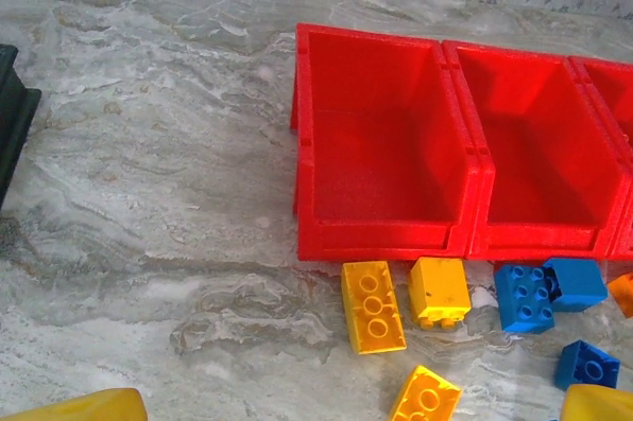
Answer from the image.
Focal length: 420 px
Operator: Image-space vertical direction needed to move the blue lego at [584, 363] onto the studs-up blue brick at [523, 296]: up or down?
Robot: up
Operator: Along the horizontal axis, does the gripper sit right of the blue lego at [584, 363]?
Robot: No
Operator: quick check: gripper to the left of the studs-up blue brick at [523, 296]?
Robot: Yes
